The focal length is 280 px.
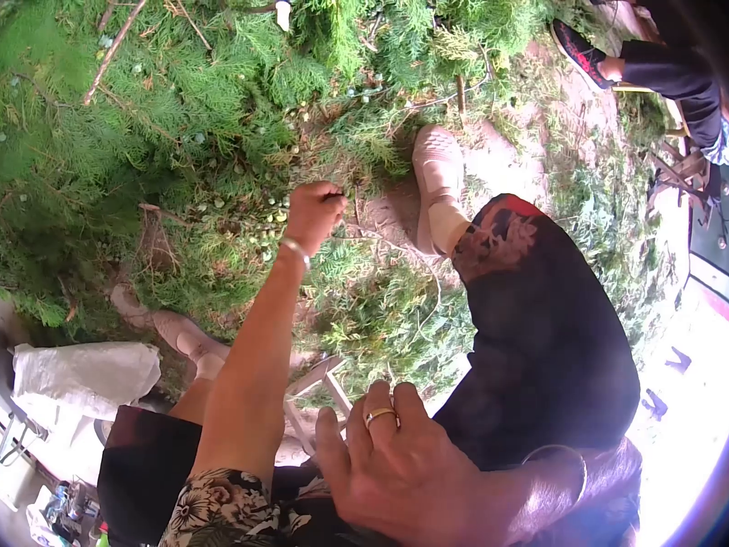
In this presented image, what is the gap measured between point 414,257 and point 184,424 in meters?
0.48

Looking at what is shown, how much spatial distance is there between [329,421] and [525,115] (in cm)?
63.7

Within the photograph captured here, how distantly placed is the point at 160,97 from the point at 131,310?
493 mm

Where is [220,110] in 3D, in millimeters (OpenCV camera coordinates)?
(-201, -234, 312)

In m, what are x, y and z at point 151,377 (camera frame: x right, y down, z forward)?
(-0.503, 0.262, 0.497)

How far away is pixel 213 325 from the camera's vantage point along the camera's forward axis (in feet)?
1.69

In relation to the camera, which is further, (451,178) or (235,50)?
(451,178)

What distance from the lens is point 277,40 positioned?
0.27 metres

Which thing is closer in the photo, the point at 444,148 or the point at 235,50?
the point at 235,50

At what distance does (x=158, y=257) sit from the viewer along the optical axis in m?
0.45

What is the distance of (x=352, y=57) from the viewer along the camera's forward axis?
307mm

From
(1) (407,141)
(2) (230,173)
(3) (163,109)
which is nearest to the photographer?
(3) (163,109)

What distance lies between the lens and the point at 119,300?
462mm

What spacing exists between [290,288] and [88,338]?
0.69 metres

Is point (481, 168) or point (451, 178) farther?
point (481, 168)

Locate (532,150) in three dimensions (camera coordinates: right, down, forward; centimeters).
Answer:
(37.2, -25.8, 48.6)

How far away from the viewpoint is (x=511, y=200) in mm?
304

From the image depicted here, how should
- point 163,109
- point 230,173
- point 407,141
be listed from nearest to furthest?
1. point 163,109
2. point 230,173
3. point 407,141

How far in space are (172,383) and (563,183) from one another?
3.583ft

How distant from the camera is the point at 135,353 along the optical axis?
498 millimetres

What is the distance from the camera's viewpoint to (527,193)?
20.46 inches

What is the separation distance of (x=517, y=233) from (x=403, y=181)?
25.1cm

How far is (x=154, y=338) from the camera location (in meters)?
0.51
